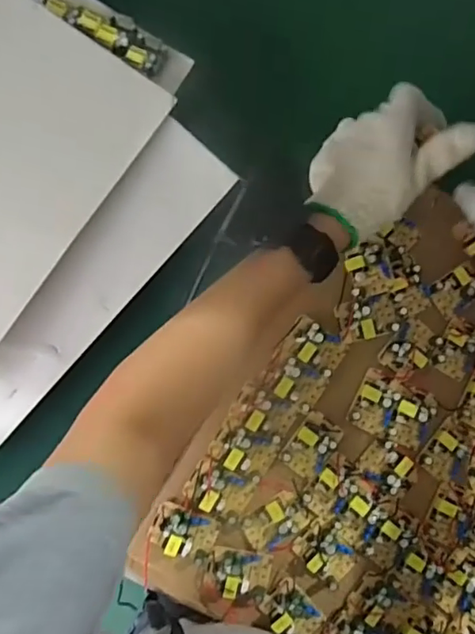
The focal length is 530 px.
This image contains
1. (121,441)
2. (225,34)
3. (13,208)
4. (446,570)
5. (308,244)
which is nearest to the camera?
(121,441)

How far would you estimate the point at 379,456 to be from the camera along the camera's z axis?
43.6 cm

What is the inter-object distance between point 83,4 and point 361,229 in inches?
13.57

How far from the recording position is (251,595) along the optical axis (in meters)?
0.427

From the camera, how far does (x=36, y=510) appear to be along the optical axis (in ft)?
0.828

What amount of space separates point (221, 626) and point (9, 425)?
0.245 meters

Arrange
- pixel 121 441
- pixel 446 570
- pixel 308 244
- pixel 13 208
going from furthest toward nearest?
pixel 13 208 > pixel 446 570 > pixel 308 244 > pixel 121 441

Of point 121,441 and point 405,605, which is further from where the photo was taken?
point 405,605

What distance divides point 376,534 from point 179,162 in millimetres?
364

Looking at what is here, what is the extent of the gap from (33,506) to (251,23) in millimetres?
753

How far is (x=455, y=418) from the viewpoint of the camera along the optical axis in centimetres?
43.9

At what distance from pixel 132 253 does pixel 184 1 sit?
0.460 meters

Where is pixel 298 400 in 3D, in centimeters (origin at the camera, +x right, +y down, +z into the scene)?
(5.4, 7.2, 43.7)

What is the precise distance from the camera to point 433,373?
1.462 ft

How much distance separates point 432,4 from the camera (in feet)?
2.447

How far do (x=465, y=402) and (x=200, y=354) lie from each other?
0.844ft

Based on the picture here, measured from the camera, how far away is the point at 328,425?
438 mm

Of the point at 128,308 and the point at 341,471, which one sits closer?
the point at 341,471

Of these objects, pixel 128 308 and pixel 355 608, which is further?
pixel 128 308

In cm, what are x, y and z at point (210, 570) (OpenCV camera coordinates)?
(-1.9, 20.9, 43.1)

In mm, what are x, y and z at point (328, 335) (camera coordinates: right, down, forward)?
(81, 18, 444)

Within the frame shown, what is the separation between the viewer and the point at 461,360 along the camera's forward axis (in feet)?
1.453

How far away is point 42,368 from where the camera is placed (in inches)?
19.13
